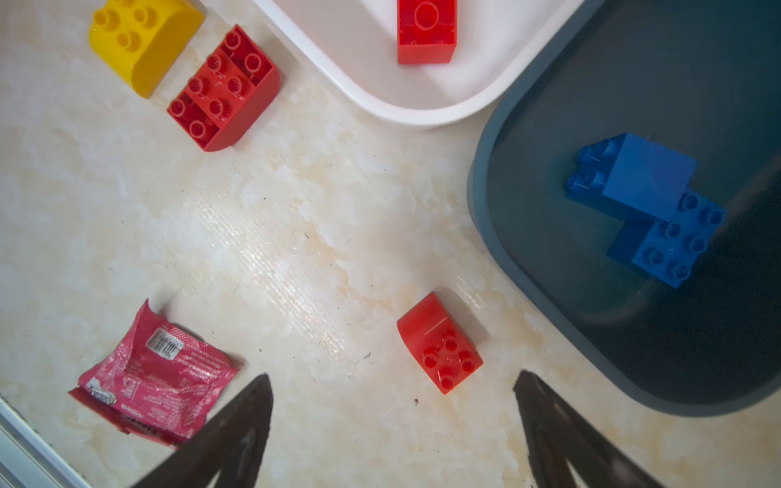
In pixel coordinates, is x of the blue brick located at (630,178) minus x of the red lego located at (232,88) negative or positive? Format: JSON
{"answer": "positive"}
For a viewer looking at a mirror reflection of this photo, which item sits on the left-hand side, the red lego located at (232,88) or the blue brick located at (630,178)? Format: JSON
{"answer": "the blue brick"}
